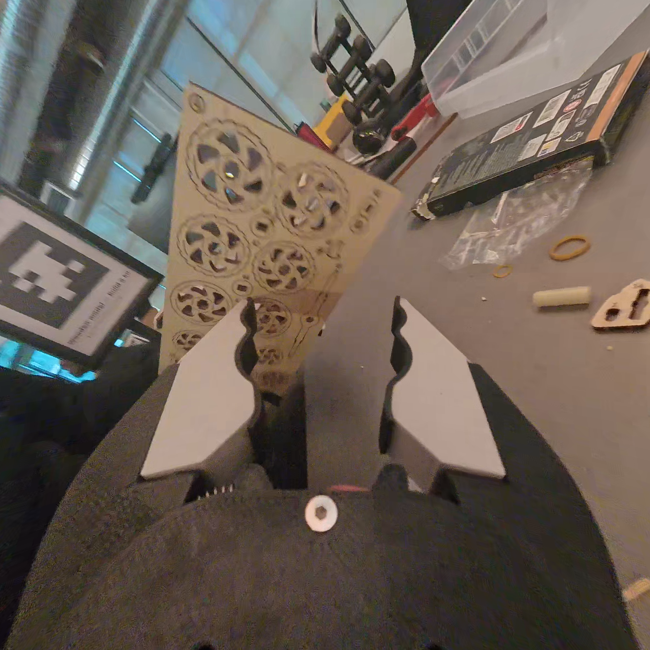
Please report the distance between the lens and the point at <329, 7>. 360.8 cm
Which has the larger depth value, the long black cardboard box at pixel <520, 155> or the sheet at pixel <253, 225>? the long black cardboard box
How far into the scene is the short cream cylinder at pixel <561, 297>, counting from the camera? 16.3 cm
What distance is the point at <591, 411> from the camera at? 13.1 cm
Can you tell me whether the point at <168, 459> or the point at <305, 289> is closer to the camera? the point at <168, 459>
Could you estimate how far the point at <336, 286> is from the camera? 15.3 cm
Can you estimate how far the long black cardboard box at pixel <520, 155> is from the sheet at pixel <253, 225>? 25.5 cm
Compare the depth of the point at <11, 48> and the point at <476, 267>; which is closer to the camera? the point at <476, 267>
